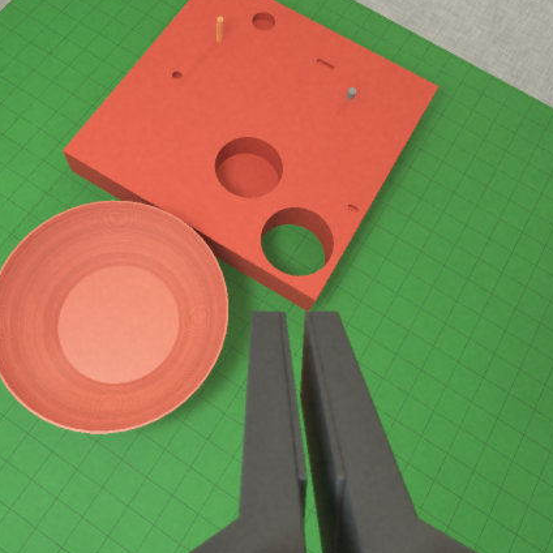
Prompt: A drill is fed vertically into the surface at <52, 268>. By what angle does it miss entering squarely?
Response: 46 deg

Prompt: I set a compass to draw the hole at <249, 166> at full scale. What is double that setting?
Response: 2.0 in

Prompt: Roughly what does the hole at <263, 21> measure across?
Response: 0.8 in

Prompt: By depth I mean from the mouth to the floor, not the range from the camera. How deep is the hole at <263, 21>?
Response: 0.3 in

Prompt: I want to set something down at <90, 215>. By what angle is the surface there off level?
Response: 63 deg

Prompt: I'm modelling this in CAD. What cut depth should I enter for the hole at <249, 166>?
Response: 1.0 in

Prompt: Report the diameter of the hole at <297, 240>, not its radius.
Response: 2.1 in

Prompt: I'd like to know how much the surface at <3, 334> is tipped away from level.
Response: 59 deg

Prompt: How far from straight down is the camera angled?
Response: 18 deg

